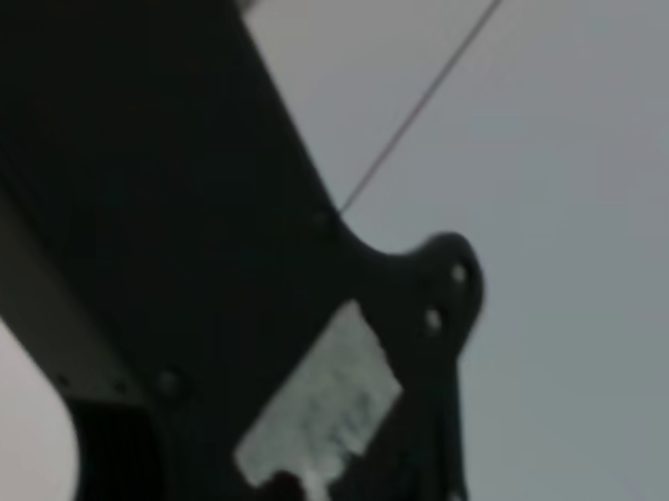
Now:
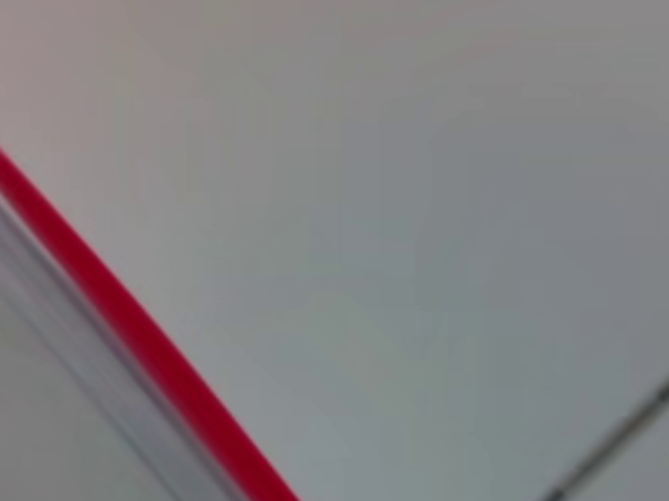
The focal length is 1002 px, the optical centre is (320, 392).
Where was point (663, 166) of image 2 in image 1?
out of view
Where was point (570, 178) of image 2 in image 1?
out of view
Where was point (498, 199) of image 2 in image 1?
out of view
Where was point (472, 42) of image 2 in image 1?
out of view
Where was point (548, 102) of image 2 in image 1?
out of view
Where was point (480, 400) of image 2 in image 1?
out of view
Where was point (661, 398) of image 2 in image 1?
out of view
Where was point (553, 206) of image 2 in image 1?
out of view
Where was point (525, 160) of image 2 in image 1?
out of view
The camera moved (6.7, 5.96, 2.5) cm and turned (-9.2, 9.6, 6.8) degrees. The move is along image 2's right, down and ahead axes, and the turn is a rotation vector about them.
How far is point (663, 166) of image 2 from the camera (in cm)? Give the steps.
Match in image 1: out of view, so can't triangulate
Depth by eye ≈ 30.3 cm
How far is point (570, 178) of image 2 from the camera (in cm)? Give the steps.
Match in image 1: out of view, so can't triangulate
Depth by eye ≈ 31.9 cm
